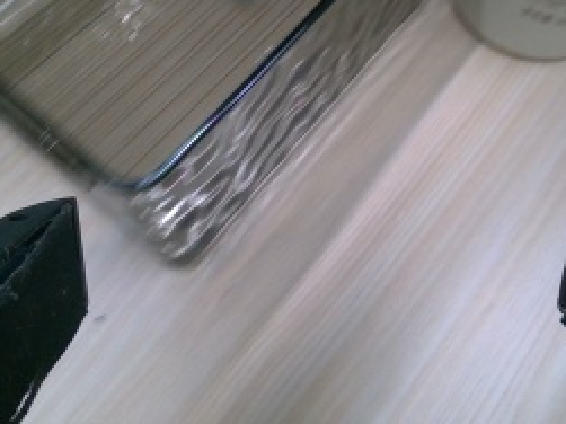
At what distance from the camera does pixel column 195, row 177 appear?
1: 276 mm 2: 545 mm 3: 140 mm
3

What depth would a depth sensor at the camera report for pixel column 352, row 152?
1: 118 mm 2: 214 mm 3: 385 mm
2

Camera-to-pixel column 323, row 222 range?
1: 201 mm 2: 118 mm
1

the depth at pixel column 395, row 37?
1: 126 mm 2: 843 mm 3: 447 mm 4: 238 mm
4

